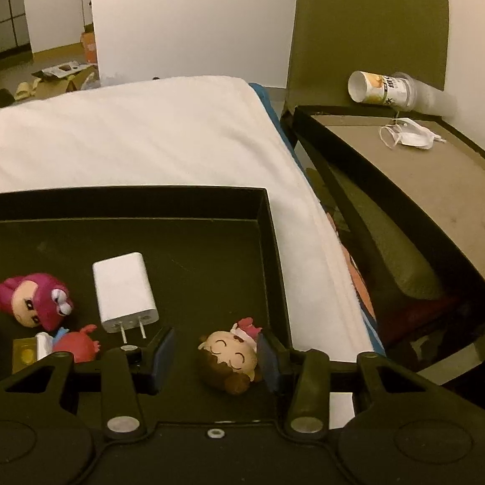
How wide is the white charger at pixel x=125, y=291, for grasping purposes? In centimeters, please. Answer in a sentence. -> For the white charger at pixel x=125, y=291, the width is 3.7 centimeters.
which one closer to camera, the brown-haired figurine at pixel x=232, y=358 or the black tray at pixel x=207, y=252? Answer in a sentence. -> Looking at the brown-haired figurine at pixel x=232, y=358 and the black tray at pixel x=207, y=252, the camera sits closer to the brown-haired figurine.
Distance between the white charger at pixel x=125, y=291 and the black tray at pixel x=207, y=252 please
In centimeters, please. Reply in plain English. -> Straight-line distance, the white charger at pixel x=125, y=291 to the black tray at pixel x=207, y=252: 7.5 centimeters.
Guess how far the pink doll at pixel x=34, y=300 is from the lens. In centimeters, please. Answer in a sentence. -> The depth of the pink doll at pixel x=34, y=300 is 17.4 centimeters.
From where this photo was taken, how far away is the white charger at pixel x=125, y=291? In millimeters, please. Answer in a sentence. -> In camera coordinates, the white charger at pixel x=125, y=291 has a depth of 197 millimeters.
